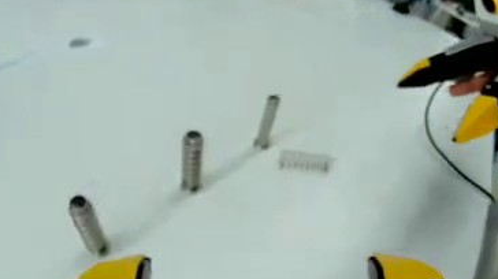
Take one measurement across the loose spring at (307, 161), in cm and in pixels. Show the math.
True size ~ 5.3 cm
Edges: (279, 158), (331, 164)
Apparent size = sqrt((331 - 279)**2 + (164 - 158)**2) = 52 px
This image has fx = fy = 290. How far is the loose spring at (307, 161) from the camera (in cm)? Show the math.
Depth = focal length * true size / apparent size = 290 * 5.3 / 52 = 29.6 cm
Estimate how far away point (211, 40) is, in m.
0.475
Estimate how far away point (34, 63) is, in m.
0.328
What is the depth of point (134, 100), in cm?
31.0
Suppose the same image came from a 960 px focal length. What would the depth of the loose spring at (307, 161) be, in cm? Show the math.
Depth = focal length * true size / apparent size = 960 * 5.3 / 52 = 97.8 cm
